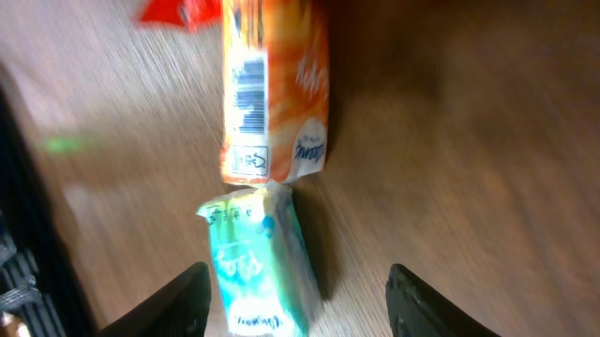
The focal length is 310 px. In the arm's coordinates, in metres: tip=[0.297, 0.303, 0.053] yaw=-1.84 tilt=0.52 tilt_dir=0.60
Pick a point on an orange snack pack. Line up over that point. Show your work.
Orange snack pack: pixel (276, 38)
Where the gripper would land: (348, 225)
Offset right in the picture ≈ -0.015 m
Offset up in the picture ≈ 0.078 m
Picture right, in the arm's axes = (cos(yaw), sin(yaw)) = (cos(-1.84), sin(-1.84)) = (-0.266, -0.964)
Picture up, in the arm's axes = (-sin(yaw), cos(yaw)) = (0.964, -0.266)
Move = offset right × picture right + offset up × picture up = -0.015 × (-0.266, -0.964) + 0.078 × (0.964, -0.266) = (0.079, -0.006) m
Goal = tip + move = (0.297, 0.303) + (0.079, -0.006) = (0.376, 0.297) m
Length of the move = √(0.079² + (-0.006)²) = 0.079 m
Lined up before the move (within 0.02 m)? 0.079 ≥ 0.02, so no
